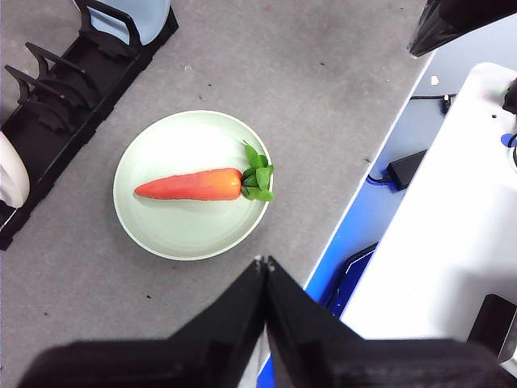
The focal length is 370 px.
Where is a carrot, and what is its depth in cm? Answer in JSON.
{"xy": [211, 185], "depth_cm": 43.9}
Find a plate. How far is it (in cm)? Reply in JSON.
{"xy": [195, 141], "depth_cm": 49.2}
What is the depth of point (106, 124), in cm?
51.7
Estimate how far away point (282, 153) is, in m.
0.48
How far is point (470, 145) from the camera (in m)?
0.46
